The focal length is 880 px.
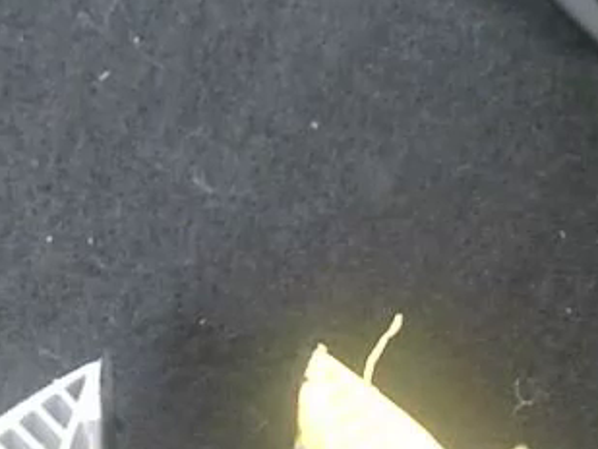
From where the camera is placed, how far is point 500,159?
140 mm

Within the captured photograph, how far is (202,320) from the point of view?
13.6 cm

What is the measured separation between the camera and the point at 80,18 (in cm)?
13.0

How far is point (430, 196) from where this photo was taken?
13.9 cm

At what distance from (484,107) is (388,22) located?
20 mm

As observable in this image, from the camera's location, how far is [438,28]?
136 mm

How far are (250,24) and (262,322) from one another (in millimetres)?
45

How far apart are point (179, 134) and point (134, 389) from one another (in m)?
0.041

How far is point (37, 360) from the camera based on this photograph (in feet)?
0.440

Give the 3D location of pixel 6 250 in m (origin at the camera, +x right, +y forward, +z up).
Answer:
(-0.045, 0.132, -0.004)

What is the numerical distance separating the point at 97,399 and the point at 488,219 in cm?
6.6

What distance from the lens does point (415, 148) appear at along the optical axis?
5.42 inches

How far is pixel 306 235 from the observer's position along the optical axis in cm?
13.7

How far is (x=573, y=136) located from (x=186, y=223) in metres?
0.060

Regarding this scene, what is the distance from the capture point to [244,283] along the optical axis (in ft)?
0.448

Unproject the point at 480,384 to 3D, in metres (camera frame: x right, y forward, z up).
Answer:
(0.029, 0.143, -0.025)

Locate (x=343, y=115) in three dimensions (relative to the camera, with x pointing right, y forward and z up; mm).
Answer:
(7, 136, 17)
